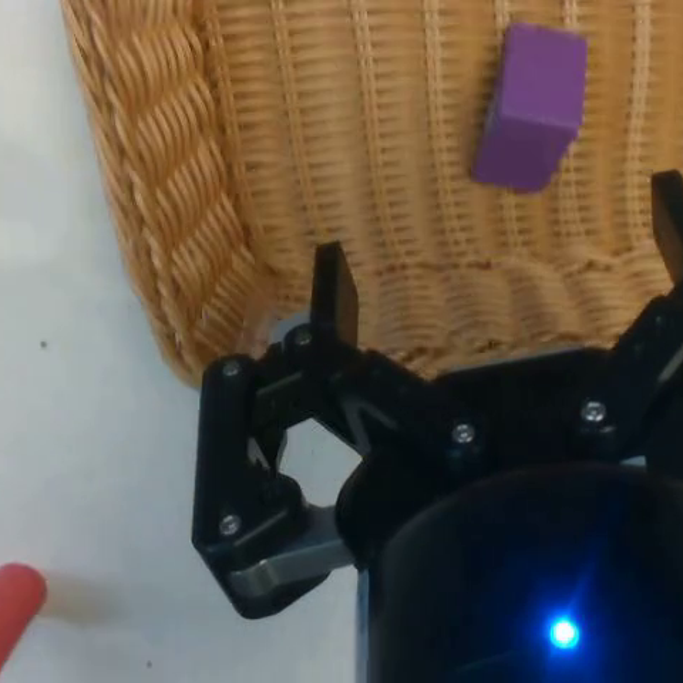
How long is the purple block at (530, 107) from one end to the other?
A: 3 centimetres
B: 6 centimetres
B
What is the true 3D distance from the weave at (171, 187) to the purple block at (530, 107)?
A: 13 centimetres
B: 76 centimetres
C: 23 centimetres
D: 42 centimetres
A
will need to grip the purple block at (530, 107), how wide is it
A: 2 centimetres
B: 6 centimetres
C: 3 centimetres
C
Where along the depth axis is the purple block at (530, 107), counting from the camera?
A: 30 centimetres
B: 60 centimetres
C: 15 centimetres
D: 8 centimetres
A
